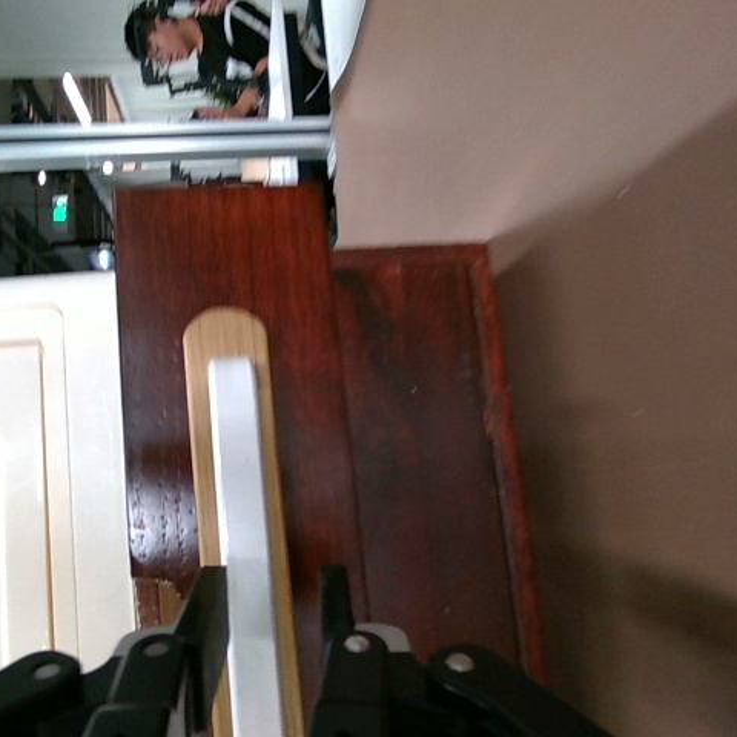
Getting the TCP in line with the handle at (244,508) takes 0.7 centimetres left and 1.0 centimetres up.
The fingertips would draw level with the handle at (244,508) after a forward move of 1.8 centimetres.
